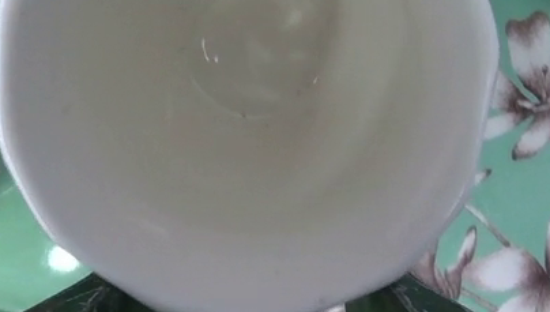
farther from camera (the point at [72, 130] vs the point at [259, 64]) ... point at [259, 64]
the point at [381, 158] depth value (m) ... 0.099
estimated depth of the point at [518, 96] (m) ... 0.211
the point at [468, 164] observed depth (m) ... 0.091
